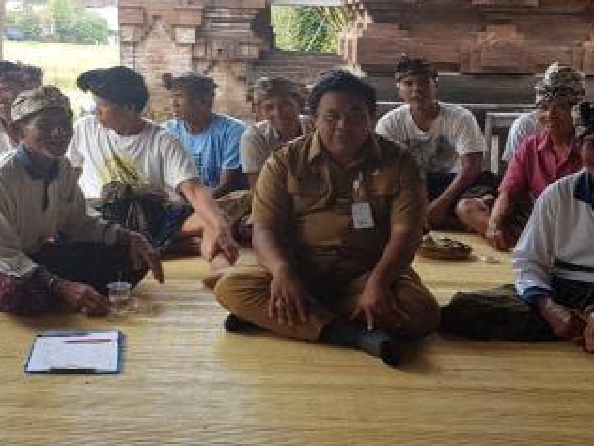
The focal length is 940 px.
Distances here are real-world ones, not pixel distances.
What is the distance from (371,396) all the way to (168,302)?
1.31 metres

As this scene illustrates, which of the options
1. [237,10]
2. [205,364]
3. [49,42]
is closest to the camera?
[205,364]

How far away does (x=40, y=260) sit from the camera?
4.04m

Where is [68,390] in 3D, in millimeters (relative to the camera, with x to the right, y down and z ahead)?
(-747, 546, 3065)

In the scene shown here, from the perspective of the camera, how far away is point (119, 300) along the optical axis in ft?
12.7

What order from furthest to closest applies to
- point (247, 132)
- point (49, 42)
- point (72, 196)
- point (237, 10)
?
point (49, 42), point (237, 10), point (247, 132), point (72, 196)

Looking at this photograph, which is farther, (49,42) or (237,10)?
(49,42)

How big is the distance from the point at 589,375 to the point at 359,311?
33.5 inches

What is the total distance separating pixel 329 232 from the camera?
12.3ft

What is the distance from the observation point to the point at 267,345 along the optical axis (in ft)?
11.8

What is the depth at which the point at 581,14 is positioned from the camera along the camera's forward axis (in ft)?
23.9

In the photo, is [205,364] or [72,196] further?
[72,196]

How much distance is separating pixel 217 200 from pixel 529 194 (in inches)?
66.1

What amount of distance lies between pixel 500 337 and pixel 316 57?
5202 millimetres

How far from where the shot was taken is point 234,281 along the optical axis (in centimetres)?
369

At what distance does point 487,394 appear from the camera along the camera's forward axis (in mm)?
3163

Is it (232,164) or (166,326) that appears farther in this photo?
(232,164)

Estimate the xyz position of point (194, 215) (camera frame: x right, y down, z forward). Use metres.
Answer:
(-0.55, -0.04, 4.99)

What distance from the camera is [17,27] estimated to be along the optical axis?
83.3 feet

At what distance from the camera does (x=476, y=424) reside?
292 cm

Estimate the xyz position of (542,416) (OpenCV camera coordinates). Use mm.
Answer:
(768, 607, 2988)

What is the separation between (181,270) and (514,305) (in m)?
1.73

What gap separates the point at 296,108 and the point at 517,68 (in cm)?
275
